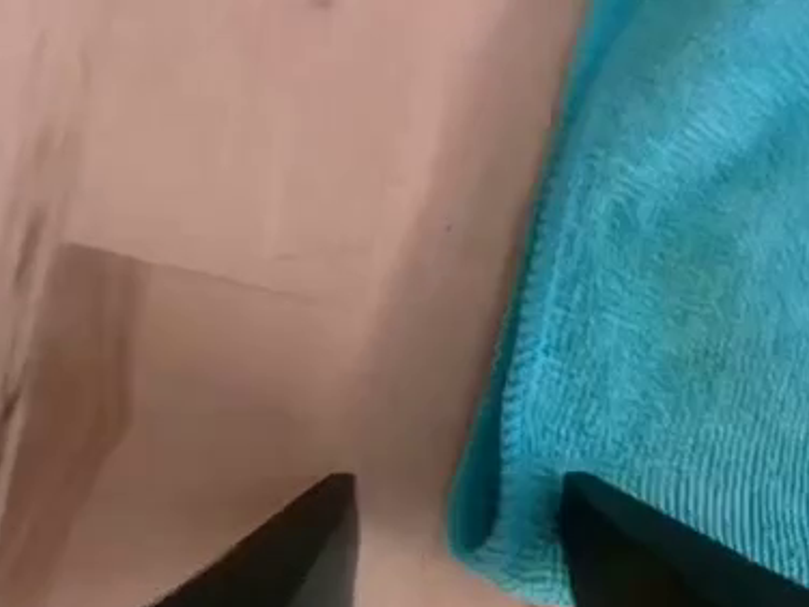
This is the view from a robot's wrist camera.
Q: What's the fingertip-to-target distance if the target is the teal blue microfiber towel at <786, 351>, in cm?
A: 5.9
